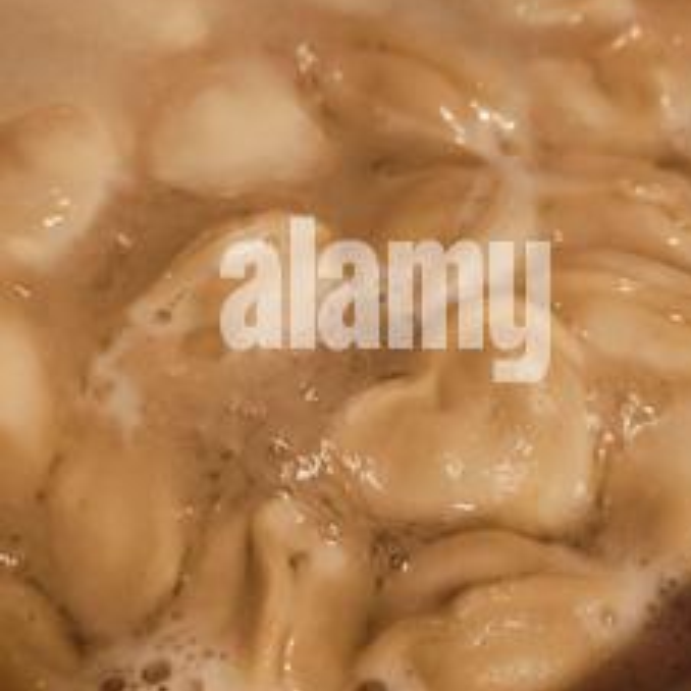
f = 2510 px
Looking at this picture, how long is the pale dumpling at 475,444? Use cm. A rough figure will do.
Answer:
5 centimetres
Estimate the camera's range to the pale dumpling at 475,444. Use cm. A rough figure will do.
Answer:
48 centimetres
